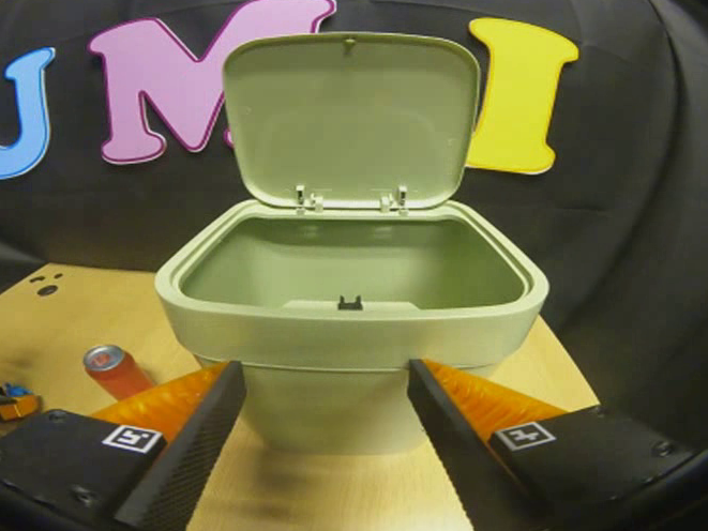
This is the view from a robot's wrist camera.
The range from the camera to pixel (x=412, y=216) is 11 inches.
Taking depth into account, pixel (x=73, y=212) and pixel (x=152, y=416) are 26 inches apart.
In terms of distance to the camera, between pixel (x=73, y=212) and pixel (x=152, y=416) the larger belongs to pixel (x=73, y=212).
